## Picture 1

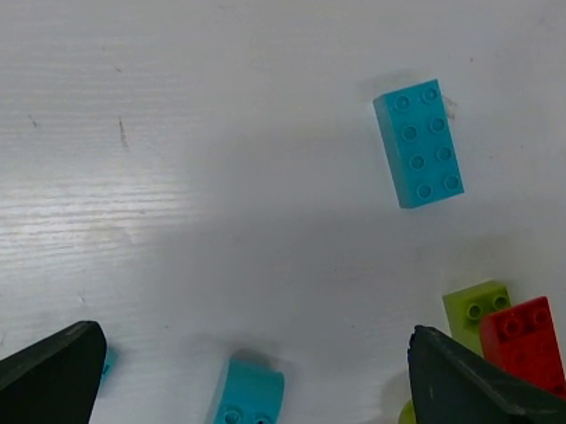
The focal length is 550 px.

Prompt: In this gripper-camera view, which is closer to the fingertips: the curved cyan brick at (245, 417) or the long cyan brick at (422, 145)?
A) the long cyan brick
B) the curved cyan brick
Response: B

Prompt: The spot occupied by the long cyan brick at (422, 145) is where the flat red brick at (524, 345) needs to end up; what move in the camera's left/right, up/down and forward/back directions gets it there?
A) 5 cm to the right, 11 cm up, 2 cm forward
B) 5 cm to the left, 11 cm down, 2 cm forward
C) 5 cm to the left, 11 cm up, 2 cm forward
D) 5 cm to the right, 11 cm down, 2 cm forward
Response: C

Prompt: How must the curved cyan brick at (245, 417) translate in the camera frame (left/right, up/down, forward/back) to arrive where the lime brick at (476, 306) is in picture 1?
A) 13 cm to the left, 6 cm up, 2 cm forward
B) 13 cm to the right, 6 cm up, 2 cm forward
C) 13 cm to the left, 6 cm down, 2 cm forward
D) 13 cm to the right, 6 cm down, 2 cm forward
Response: B

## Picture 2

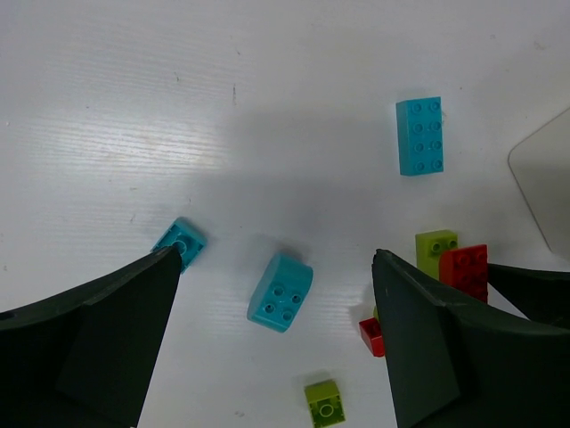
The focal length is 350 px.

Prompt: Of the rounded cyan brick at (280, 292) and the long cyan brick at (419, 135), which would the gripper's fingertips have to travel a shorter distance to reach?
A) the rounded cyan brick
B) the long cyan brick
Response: A

